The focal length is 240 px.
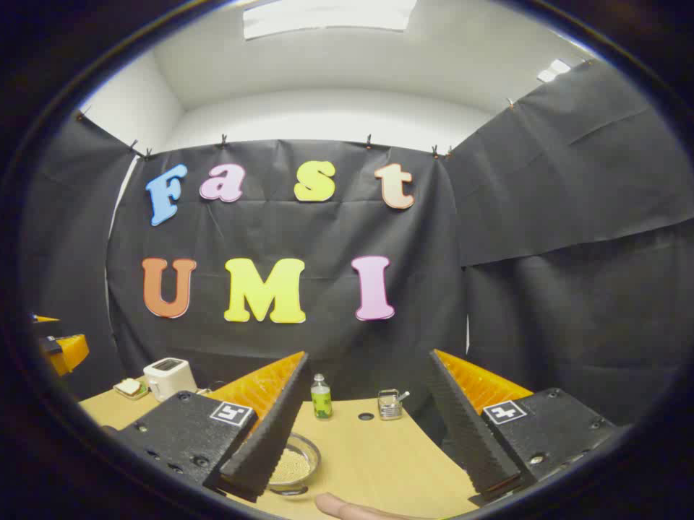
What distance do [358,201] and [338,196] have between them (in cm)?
10.4

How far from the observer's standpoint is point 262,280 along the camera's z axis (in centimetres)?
94.6

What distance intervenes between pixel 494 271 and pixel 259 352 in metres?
1.04

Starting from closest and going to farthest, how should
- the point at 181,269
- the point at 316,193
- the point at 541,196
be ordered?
the point at 541,196
the point at 181,269
the point at 316,193

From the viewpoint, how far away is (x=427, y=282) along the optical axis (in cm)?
98.7

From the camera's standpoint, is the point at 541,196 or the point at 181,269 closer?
the point at 541,196

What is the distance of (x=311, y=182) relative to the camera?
1085 mm

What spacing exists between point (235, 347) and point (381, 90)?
7.449 feet

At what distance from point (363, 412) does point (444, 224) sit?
1.00 metres

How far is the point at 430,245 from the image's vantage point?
1033 millimetres

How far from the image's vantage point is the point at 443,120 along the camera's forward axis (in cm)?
137.7

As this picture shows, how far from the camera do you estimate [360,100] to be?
4.568 feet

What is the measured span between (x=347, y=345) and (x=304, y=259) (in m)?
0.45

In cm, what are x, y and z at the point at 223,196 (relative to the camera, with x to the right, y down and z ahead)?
(-60.5, -35.2, 97.0)

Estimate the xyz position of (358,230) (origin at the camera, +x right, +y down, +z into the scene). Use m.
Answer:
(0.050, -0.153, 1.033)

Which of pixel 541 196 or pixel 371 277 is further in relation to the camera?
pixel 371 277

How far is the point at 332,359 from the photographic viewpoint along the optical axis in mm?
880

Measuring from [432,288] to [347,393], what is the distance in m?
0.66

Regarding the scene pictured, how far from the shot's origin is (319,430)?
52.7 centimetres

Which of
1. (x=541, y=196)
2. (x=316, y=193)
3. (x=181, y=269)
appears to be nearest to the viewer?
(x=541, y=196)

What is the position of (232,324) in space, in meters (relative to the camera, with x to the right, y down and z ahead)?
(-0.494, 0.307, 0.868)

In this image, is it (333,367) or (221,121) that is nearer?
(333,367)

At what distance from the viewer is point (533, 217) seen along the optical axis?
608 millimetres
